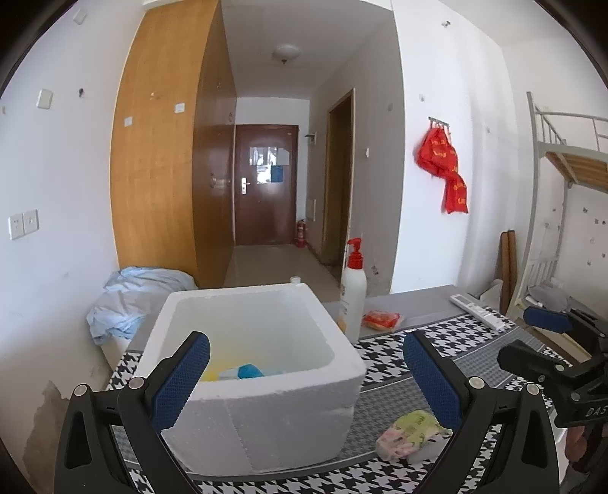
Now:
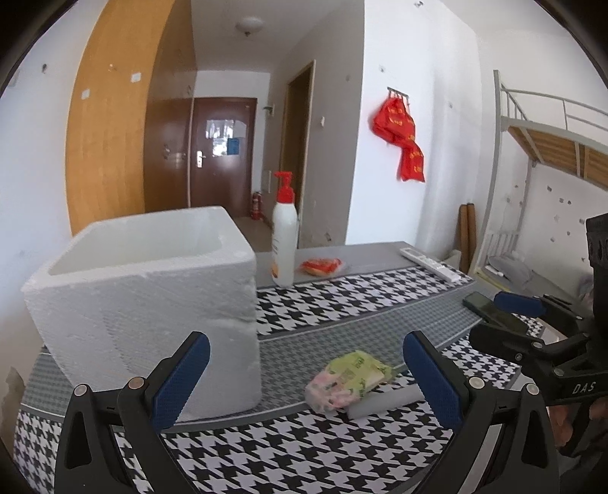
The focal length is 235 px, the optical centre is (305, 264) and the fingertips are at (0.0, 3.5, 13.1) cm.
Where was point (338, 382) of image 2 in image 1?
[403, 436]
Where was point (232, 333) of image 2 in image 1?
[338, 417]
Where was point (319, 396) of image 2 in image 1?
[387, 448]
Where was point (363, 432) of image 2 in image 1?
[418, 474]
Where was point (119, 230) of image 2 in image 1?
[204, 304]
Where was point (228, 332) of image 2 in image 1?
[335, 417]
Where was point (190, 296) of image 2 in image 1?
[314, 401]
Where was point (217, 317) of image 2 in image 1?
[330, 409]
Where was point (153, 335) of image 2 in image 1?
[274, 427]
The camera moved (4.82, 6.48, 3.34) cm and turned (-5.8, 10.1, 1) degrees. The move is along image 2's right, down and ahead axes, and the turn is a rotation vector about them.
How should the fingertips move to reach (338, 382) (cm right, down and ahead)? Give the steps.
In image 1: (403, 436)
Lens distortion: too large to triangulate
Depth by eye ≈ 21.0 cm
Right of the camera ≈ 3.2 cm
Down from the camera ≈ 11.7 cm
From the fingertips = (right, down, depth) - fingertips = (3.2, 11.7, 21.0) - (0.0, 3.5, 13.1) = (3.2, 8.2, 7.9) cm
Between the fingers? no
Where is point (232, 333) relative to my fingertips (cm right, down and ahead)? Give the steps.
In image 1: (338, 417)
Lens distortion: too large to triangulate
Depth by eye ≈ 14.8 cm
Right of the camera ≈ -4.9 cm
Down from the camera ≈ 4.6 cm
From the fingertips = (right, down, depth) - fingertips = (-4.9, 4.6, 14.8) - (0.0, 3.5, 13.1) = (-4.9, 1.1, 1.7) cm
Between the fingers? maybe
